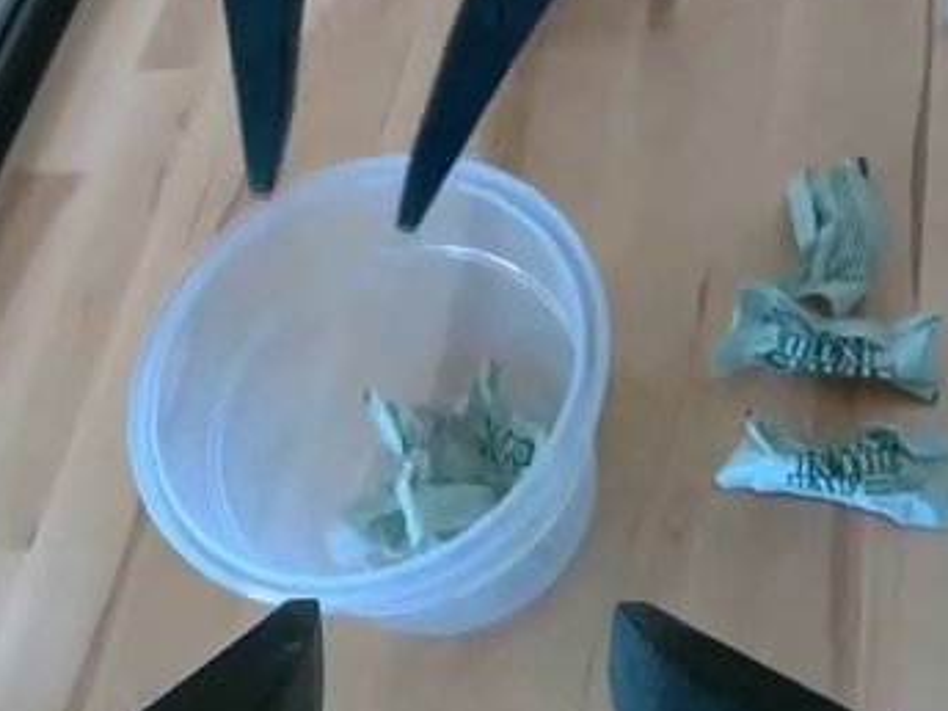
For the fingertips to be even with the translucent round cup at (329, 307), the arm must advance 13.3 centimeters.
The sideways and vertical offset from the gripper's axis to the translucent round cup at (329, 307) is 2.6 centimeters to the left and 2.0 centimeters up.
